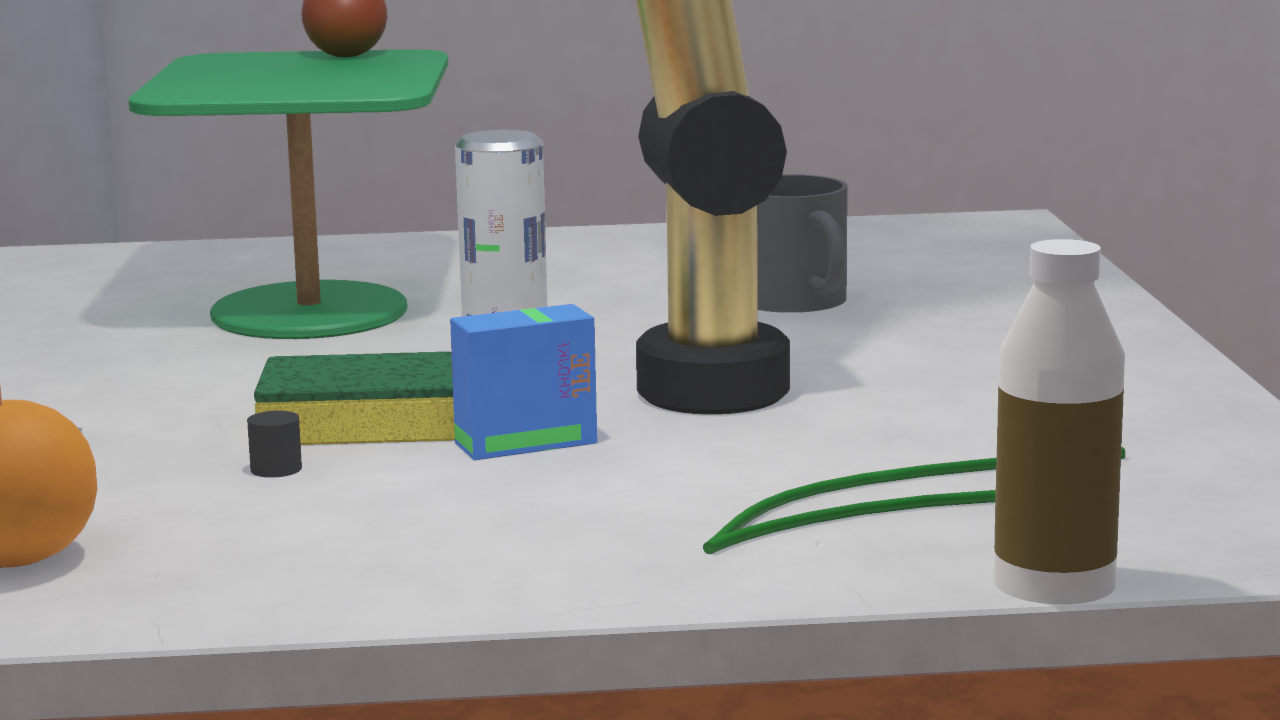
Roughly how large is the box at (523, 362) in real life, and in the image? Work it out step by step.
Real size ≈ 7.6 cm
Endpoints: (521, 310), (527, 452)
Apparent size = √((527 − 521)² + (452 − 310)²) = 142 px
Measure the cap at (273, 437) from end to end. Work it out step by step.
Real size ≈ 3.4 cm
Endpoints: (272, 411), (276, 476)
Apparent size = √((276 − 272)² + (476 − 411)²) = 65 px
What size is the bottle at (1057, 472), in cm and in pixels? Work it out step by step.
Real size ≈ 16.1 cm
Endpoints: (1054, 603), (1065, 239)
Apparent size = √((1065 − 1054)² + (603 − 239)²) = 364 px
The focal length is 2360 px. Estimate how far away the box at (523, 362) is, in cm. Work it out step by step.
Depth = focal length × real size / apparent size = 2360 × 7.6 / 142 = 126.3 cm
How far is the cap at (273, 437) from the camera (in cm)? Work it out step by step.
Depth = focal length × real size / apparent size = 2360 × 3.4 / 65 = 123.4 cm
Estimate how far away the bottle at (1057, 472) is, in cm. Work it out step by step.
Depth = focal length × real size / apparent size = 2360 × 16.1 / 364 = 104.4 cm
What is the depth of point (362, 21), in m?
1.552
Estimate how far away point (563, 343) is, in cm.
125.7
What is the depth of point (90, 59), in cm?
502.8
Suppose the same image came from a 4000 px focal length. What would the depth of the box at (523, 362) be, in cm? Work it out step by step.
Depth = focal length × real size / apparent size = 4000 × 7.6 / 142 = 214.1 cm
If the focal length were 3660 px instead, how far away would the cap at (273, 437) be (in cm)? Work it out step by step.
Depth = focal length × real size / apparent size = 3660 × 3.4 / 65 = 191.4 cm
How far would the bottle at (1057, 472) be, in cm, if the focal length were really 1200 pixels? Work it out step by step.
Depth = focal length × real size / apparent size = 1200 × 16.1 / 364 = 53.1 cm
